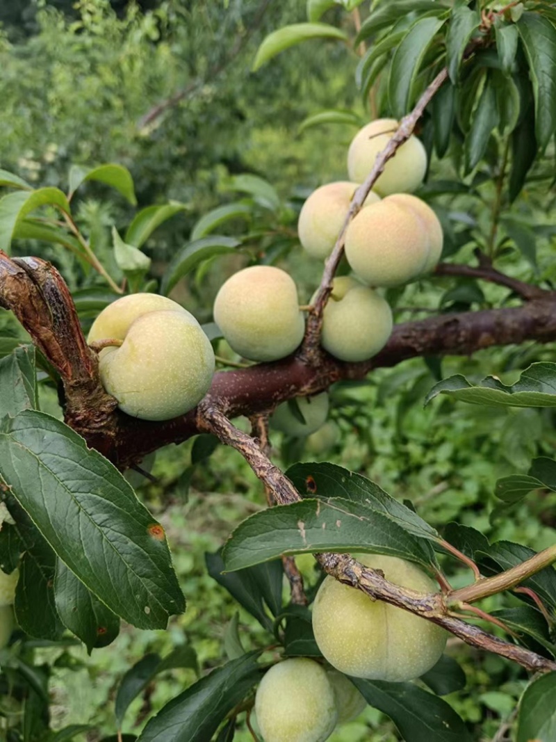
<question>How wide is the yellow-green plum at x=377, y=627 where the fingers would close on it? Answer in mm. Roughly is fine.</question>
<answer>About 49 mm.</answer>
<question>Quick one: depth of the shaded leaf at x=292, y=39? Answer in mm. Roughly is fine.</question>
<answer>About 592 mm.</answer>
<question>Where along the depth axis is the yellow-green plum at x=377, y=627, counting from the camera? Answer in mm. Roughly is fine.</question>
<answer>About 348 mm.</answer>
